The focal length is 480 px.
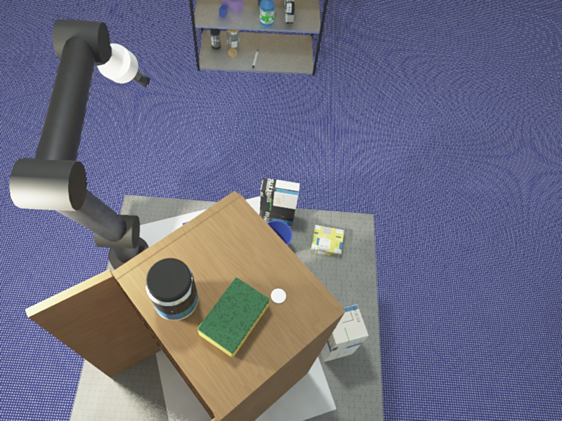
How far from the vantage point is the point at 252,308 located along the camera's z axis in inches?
27.72

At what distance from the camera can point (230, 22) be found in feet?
7.57

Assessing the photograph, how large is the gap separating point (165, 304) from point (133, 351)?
1.632ft

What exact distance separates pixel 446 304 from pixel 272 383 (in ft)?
4.63

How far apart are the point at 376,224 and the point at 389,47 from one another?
1144mm

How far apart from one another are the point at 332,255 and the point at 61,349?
1147 mm

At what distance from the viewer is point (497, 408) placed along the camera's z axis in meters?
1.81

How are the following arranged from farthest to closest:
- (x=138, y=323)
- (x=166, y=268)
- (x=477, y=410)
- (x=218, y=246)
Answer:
(x=477, y=410), (x=138, y=323), (x=218, y=246), (x=166, y=268)

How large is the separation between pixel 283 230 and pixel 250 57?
1.57 metres

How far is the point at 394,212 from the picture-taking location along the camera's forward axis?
219.1cm

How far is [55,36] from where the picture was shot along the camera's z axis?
93.6 cm

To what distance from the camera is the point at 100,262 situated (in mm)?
1981

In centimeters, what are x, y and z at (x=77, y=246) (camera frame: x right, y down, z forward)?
(-84.8, 15.1, 200.7)

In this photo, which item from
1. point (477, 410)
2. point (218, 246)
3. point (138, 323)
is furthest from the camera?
point (477, 410)

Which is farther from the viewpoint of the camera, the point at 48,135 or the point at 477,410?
the point at 477,410

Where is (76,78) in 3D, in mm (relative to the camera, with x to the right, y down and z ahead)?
(-372, -241, 876)

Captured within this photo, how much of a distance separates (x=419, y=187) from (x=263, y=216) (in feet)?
3.83

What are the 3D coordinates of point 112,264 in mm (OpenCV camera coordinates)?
(-438, 141, 1247)

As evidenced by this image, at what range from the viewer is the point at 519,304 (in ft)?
6.61

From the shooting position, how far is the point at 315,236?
1332 millimetres

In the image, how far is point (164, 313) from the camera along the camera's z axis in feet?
2.25

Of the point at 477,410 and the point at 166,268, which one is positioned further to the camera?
the point at 477,410
